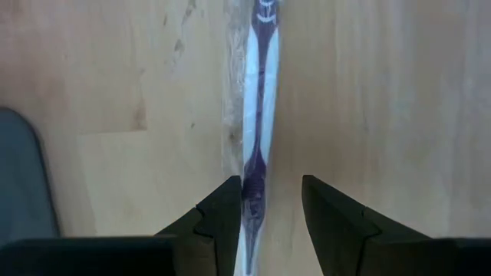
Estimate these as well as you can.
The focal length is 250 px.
Operator: The gripper should point straight at the purple accent located at 249,222. How far must it move in each in-plane direction, in cm? Just the number. Positive means right and up.
Robot: [-0.9, -2.5]
Operator: What move do the gripper fingers need, in their own frame, to reach the slim toothbrush located at 263,41, in cm? Just the number. Count right and up and forward as positive.
Robot: [-0.3, 5.9, 1.6]
Operator: Estimate depth: the purple accent located at 249,222. (in cm) Just the number.
Robot: 12.3
